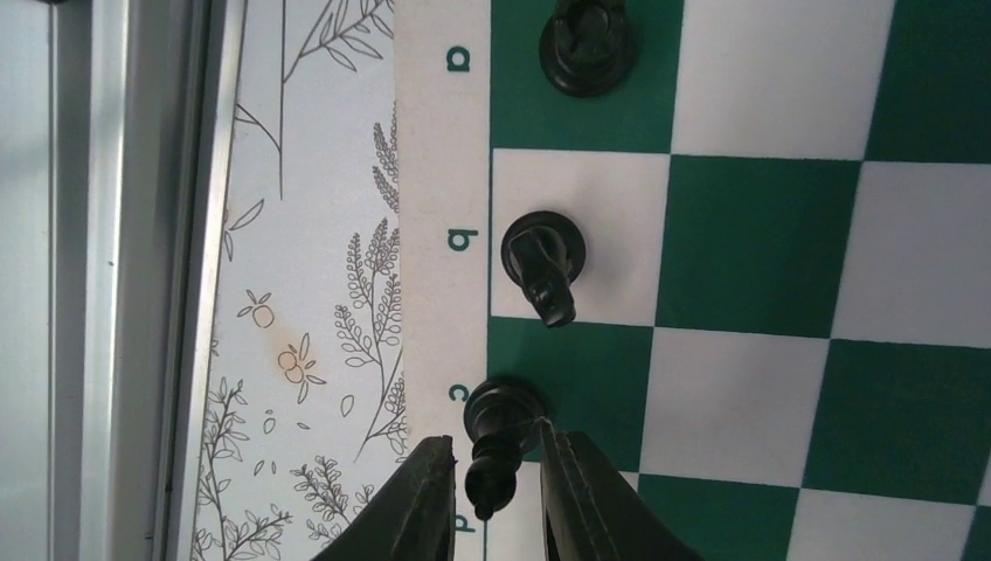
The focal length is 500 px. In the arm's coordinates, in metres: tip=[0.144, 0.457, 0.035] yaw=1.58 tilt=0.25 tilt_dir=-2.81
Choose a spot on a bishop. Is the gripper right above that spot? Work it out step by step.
Bishop: pixel (505, 438)
Spot straight below the gripper: (507, 463)
Error right in the picture ≈ -0.001 m
Error up in the picture ≈ 0.000 m
Picture right, in the arm's axes = (cos(yaw), sin(yaw)) = (cos(1.58), sin(1.58)) = (-0.009, 1.000)
Picture up, in the arm's axes = (-sin(yaw), cos(yaw)) = (-1.000, -0.009)
Move = error right * picture right + error up * picture up = -0.001 * (-0.009, 1.000) + 0.000 * (-1.000, -0.009) = (0.000, -0.001) m
New position = tip + move = (0.144, 0.457) + (0.000, -0.001) = (0.144, 0.456) m
Distance to move = sqrt(0.000^2 + (-0.001)^2) = 0.001 m
Lined up (within 0.02 m)? 0.001 < 0.02, so yes
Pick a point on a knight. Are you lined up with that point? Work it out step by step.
Knight: pixel (543, 261)
Spot straight below the gripper: (507, 463)
Error right in the picture ≈ 0.006 m
Error up in the picture ≈ 0.039 m
Picture right, in the arm's axes = (cos(yaw), sin(yaw)) = (cos(1.58), sin(1.58)) = (-0.009, 1.000)
Picture up, in the arm's axes = (-sin(yaw), cos(yaw)) = (-1.000, -0.009)
Move = error right * picture right + error up * picture up = 0.006 * (-0.009, 1.000) + 0.039 * (-1.000, -0.009) = (-0.039, 0.006) m
New position = tip + move = (0.144, 0.457) + (-0.039, 0.006) = (0.105, 0.463) m
Distance to move = sqrt((-0.039)^2 + 0.006^2) = 0.039 m
Lined up (within 0.02 m)? 0.039 >= 0.02, so no
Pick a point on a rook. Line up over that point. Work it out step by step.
Rook: pixel (588, 44)
Spot straight below the gripper: (507, 463)
Error right in the picture ≈ 0.014 m
Error up in the picture ≈ 0.073 m
Picture right, in the arm's axes = (cos(yaw), sin(yaw)) = (cos(1.58), sin(1.58)) = (-0.009, 1.000)
Picture up, in the arm's axes = (-sin(yaw), cos(yaw)) = (-1.000, -0.009)
Move = error right * picture right + error up * picture up = 0.014 * (-0.009, 1.000) + 0.073 * (-1.000, -0.009) = (-0.073, 0.013) m
New position = tip + move = (0.144, 0.457) + (-0.073, 0.013) = (0.071, 0.470) m
Distance to move = sqrt((-0.073)^2 + 0.013^2) = 0.074 m
Lined up to begin with (within 0.02 m)? 0.074 >= 0.02, so no
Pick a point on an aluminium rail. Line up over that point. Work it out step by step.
Aluminium rail: pixel (177, 234)
Spot straight below the gripper: (507, 463)
Error right in the picture ≈ -0.086 m
Error up in the picture ≈ 0.041 m
Picture right, in the arm's axes = (cos(yaw), sin(yaw)) = (cos(1.58), sin(1.58)) = (-0.009, 1.000)
Picture up, in the arm's axes = (-sin(yaw), cos(yaw)) = (-1.000, -0.009)
Move = error right * picture right + error up * picture up = -0.086 * (-0.009, 1.000) + 0.041 * (-1.000, -0.009) = (-0.040, -0.086) m
New position = tip + move = (0.144, 0.457) + (-0.040, -0.086) = (0.104, 0.371) m
Distance to move = sqrt((-0.040)^2 + (-0.086)^2) = 0.095 m
Lined up to begin with (within 0.02 m)? 0.095 >= 0.02, so no
